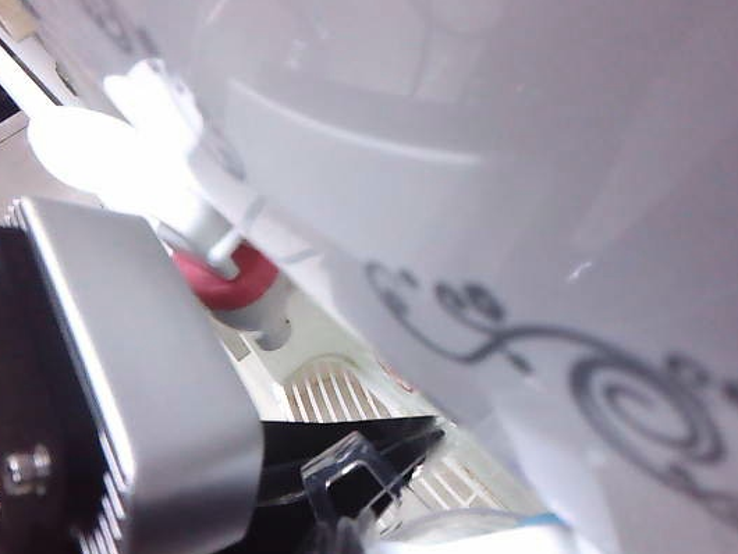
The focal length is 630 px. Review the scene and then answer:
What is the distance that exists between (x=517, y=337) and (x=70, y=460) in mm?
58

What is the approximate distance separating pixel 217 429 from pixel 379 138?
0.190ft

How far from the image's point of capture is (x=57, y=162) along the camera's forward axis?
0.486ft

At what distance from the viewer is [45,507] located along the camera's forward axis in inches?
3.37

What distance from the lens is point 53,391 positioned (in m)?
0.08

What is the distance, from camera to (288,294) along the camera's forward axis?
0.19 m

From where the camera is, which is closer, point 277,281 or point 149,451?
point 149,451

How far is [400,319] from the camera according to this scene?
0.08 metres

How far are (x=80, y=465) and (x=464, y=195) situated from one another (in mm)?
63

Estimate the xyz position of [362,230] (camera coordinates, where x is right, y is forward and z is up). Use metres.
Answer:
(-0.001, 0.069, 0.005)

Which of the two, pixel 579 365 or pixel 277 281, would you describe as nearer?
pixel 579 365

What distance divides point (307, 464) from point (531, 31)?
156mm

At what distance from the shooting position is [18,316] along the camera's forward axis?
0.09m

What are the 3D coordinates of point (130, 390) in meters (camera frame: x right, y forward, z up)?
(-0.032, 0.086, -0.015)

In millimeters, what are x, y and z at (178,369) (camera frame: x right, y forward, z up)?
(-28, 94, -14)

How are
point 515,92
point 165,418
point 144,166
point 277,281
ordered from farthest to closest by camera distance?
point 277,281 → point 144,166 → point 165,418 → point 515,92

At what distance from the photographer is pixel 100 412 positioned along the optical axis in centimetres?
8.3

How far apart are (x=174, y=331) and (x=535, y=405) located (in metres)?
0.06

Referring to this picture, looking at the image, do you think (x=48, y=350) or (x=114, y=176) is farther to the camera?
(x=114, y=176)

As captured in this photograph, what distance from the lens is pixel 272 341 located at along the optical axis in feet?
0.66

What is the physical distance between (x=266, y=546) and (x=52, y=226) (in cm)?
9.0

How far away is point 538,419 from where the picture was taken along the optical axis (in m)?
0.07

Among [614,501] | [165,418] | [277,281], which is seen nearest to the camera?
[614,501]
